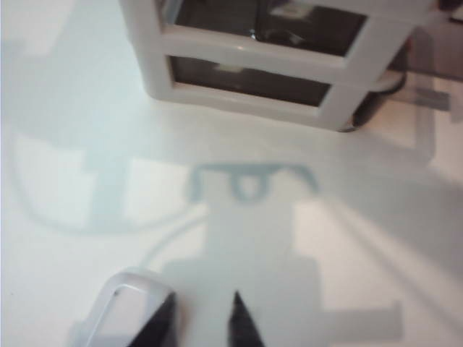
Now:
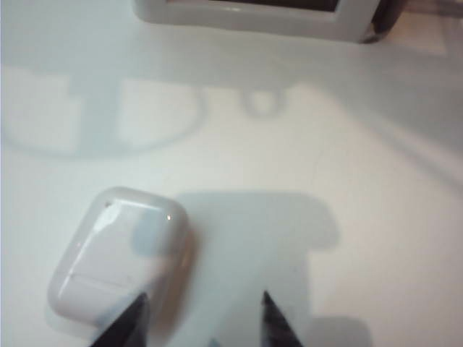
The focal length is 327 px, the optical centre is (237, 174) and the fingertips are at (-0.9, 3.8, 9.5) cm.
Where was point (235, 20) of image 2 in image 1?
[232, 106]
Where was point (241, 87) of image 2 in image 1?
[232, 170]
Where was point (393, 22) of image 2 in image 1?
[369, 117]
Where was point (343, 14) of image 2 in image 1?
[326, 110]
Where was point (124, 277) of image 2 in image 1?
out of view
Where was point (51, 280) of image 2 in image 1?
out of view
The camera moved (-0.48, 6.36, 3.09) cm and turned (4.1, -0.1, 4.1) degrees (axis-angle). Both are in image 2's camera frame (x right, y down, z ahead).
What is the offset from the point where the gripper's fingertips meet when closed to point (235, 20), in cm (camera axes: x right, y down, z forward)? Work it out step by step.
In image 1: (232, 106)
Lens distortion: small
Without the rotation = (232, 106) rotated by (-4.1, 0.1, -4.1) degrees = (229, 131)
Parallax in y = 131 - 20 = 111 px
Pixels from centre = 131 - 174 = -43 px
Depth = (focal length · move down - pixels from centre · move ahead) / parallax = (327 · 6.36 - (-43) · 3.09) / 111 = (2079.72 - (-132.87)) / 111 = 2212.59 / 111 = 19.9 cm
Right of the camera = (x - centre x) · depth / focal length = (235 - 237) · 19.9 / 327 = -0.1 cm
Down from the camera = (y - centre y) · depth / focal length = (20 - 174) · 19.9 / 327 = -9.4 cm
Offset = (right, down, depth) - fingertips = (-0.1, -9.4, 19.9) - (-0.9, 3.8, 9.5) = (0.8, -13.2, 10.4) cm
If I closed now, would that point be between the fingertips? no
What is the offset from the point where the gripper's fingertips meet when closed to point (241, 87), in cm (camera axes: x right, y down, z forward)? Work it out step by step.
In image 1: (232, 170)
Lens distortion: small
Without the rotation = (232, 170) rotated by (-4.1, 0.1, -4.1) degrees = (233, 194)
Parallax in y = 194 - 87 = 107 px
Pixels from centre = 194 - 174 = 20 px
Depth = (focal length · move down - pixels from centre · move ahead) / parallax = (327 · 6.36 - 20 · 3.09) / 107 = (2079.72 - 61.8) / 107 = 2017.92 / 107 = 18.9 cm
Right of the camera = (x - centre x) · depth / focal length = (241 - 237) · 18.9 / 327 = 0.2 cm
Down from the camera = (y - centre y) · depth / focal length = (87 - 174) · 18.9 / 327 = -5.0 cm
Offset = (right, down, depth) - fingertips = (0.2, -5.0, 18.9) - (-0.9, 3.8, 9.5) = (1.1, -8.8, 9.4) cm
If I closed now, would that point be between the fingertips? no
